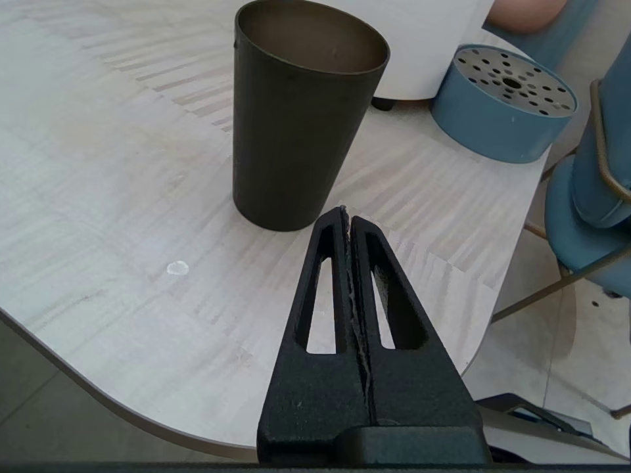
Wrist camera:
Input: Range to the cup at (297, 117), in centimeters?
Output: 21.6
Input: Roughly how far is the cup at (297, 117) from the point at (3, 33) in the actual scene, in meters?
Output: 0.335
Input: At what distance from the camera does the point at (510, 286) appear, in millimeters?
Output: 1335
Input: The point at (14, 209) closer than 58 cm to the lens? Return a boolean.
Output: True
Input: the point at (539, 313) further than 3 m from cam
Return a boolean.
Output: False
